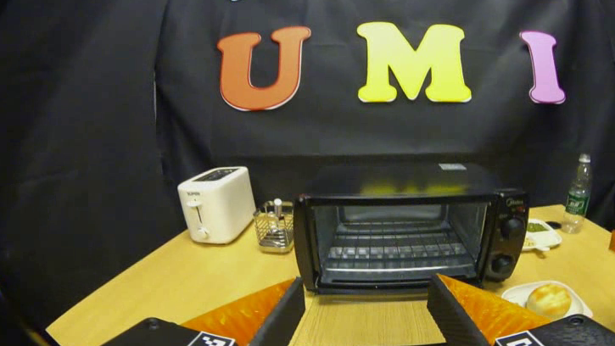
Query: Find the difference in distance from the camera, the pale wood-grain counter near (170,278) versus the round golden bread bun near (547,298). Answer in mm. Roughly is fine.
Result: 232 millimeters
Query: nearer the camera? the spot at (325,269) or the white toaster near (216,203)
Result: The spot at (325,269)
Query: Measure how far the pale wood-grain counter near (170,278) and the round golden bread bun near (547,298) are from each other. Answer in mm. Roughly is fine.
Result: 641 millimeters
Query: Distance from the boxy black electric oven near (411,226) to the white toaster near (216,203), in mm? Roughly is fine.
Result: 419 millimeters
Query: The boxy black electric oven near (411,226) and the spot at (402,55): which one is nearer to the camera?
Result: The boxy black electric oven near (411,226)
